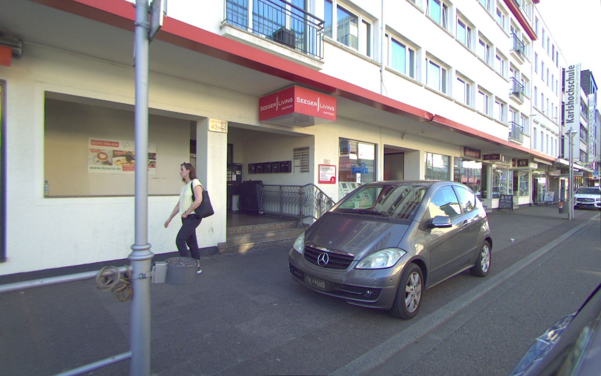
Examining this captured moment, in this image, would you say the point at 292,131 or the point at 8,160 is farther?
the point at 292,131

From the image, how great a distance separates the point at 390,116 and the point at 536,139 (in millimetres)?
23371

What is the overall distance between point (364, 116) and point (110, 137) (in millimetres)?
6579

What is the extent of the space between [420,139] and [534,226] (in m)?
5.21

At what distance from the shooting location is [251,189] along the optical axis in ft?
31.2

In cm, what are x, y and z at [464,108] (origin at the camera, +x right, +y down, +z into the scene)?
(820, -356, 1512)

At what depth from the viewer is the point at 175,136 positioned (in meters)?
7.82

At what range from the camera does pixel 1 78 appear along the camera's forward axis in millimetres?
4241

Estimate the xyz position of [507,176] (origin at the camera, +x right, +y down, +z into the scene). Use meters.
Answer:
(13.87, -0.52, 20.38)

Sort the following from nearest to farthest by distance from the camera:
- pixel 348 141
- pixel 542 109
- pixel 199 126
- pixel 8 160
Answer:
1. pixel 8 160
2. pixel 199 126
3. pixel 348 141
4. pixel 542 109

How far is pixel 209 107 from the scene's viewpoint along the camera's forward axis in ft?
20.5

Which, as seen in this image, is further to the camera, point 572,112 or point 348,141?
point 572,112

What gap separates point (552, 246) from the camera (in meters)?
7.97

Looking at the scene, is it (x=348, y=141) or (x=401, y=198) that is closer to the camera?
(x=401, y=198)

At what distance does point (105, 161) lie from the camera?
6.79m

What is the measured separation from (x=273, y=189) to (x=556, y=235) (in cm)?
891

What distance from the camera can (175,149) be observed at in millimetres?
7821

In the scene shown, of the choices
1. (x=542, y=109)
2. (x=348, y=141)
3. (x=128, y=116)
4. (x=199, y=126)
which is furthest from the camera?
(x=542, y=109)

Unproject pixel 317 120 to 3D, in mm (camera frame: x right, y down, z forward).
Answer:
(470, -1409, 7091)

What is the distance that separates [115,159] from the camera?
6.92 meters

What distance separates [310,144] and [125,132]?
174 inches

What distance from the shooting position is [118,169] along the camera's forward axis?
6954 millimetres

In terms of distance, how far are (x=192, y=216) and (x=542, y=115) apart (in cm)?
3234
